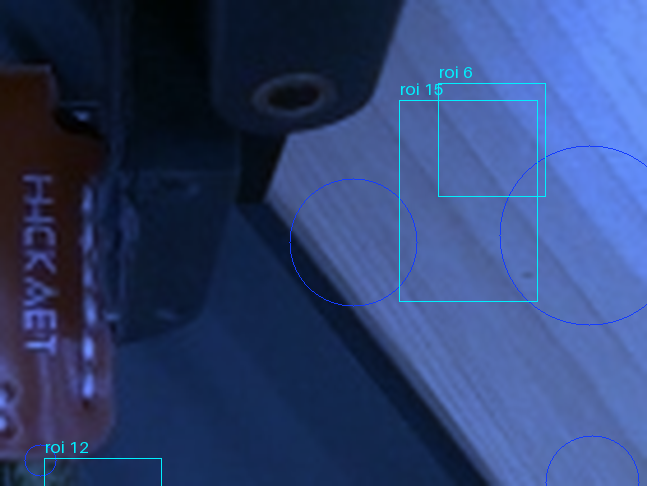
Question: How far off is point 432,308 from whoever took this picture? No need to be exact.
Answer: Somewhere near 9 inches.

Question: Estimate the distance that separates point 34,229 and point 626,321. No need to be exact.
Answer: Somewhere around 7 inches.

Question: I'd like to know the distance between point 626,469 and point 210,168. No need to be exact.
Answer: About 7 inches.

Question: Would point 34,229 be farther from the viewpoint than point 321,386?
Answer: no

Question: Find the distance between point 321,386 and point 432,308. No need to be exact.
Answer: Around 1 inch, point to point.

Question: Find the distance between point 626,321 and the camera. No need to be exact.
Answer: About 9 inches from the camera.

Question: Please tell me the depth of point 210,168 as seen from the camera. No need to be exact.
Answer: It's 3 inches away.

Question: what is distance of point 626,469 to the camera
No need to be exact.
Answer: Looks like 9 inches.

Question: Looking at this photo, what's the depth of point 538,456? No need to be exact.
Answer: Maybe 9 inches.

